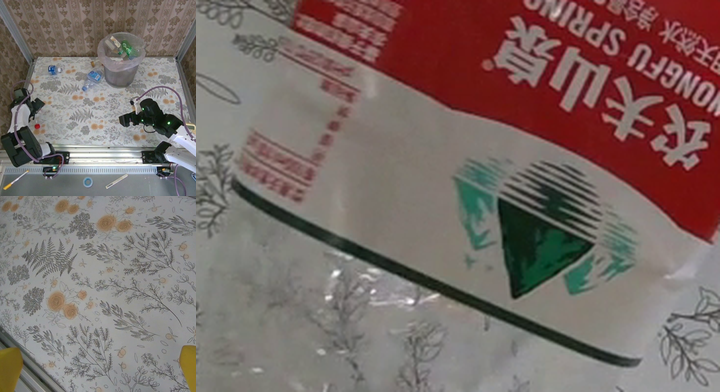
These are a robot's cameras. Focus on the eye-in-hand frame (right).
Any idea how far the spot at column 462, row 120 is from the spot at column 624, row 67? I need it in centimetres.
approximately 2.7 cm

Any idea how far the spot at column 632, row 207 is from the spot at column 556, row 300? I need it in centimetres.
approximately 2.0 cm

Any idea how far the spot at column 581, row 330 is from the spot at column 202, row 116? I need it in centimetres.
approximately 8.7 cm

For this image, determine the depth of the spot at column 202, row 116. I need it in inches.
approximately 6.3 in

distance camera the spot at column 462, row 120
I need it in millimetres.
approximately 119 mm

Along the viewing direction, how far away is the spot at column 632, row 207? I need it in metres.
approximately 0.123 m

